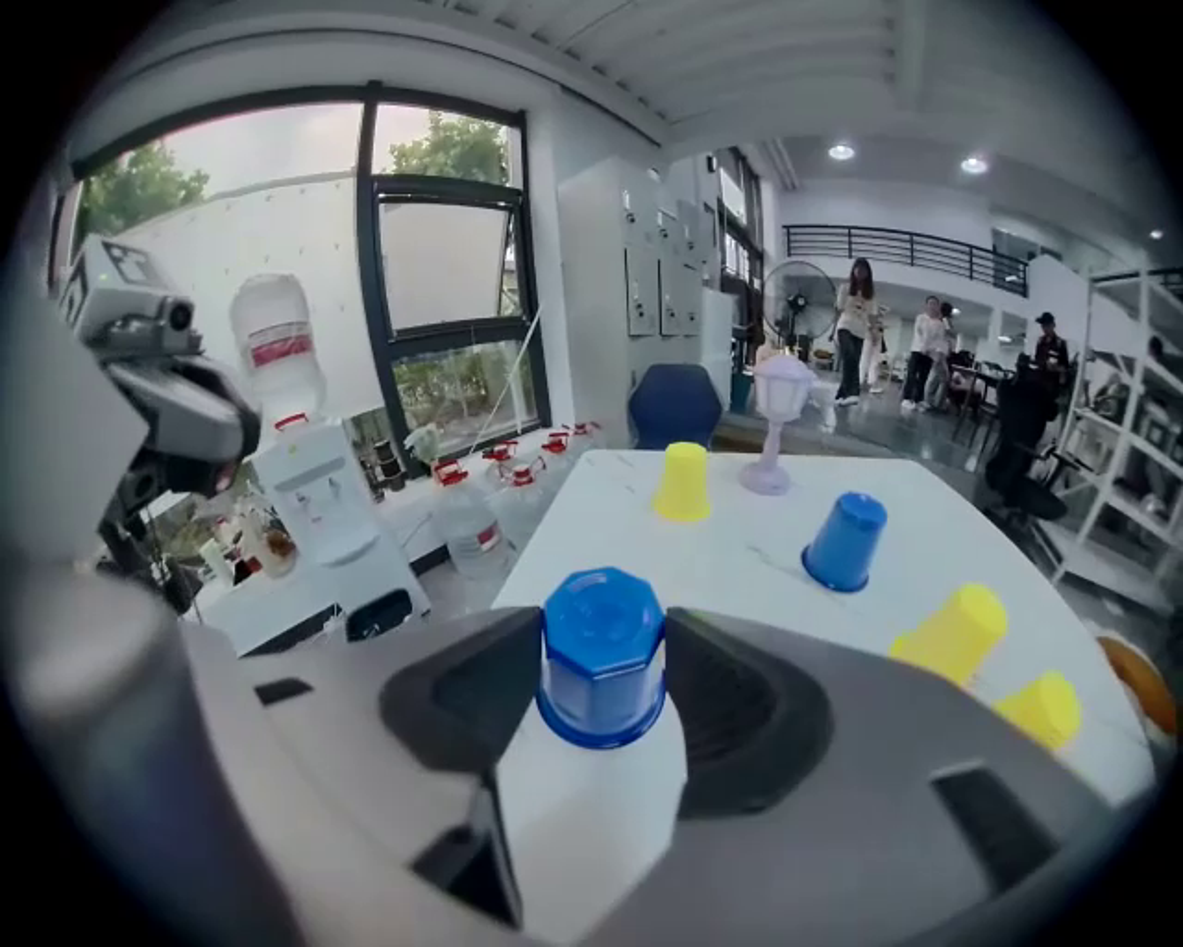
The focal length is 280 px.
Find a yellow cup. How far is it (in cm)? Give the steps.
Pixel: (679, 502)
Edge pixels: (681, 442), (681, 520)
Apparent size = 520 - 442 = 78 px
True size ≈ 9.2 cm
Distance from the camera = focal length × true size / apparent size = 280 × 9.2 / 78 = 33.0 cm
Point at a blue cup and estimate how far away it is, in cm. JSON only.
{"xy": [840, 553], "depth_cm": 20.0}
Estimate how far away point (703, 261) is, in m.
1.599
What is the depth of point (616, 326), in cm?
127.0
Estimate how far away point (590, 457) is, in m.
0.504
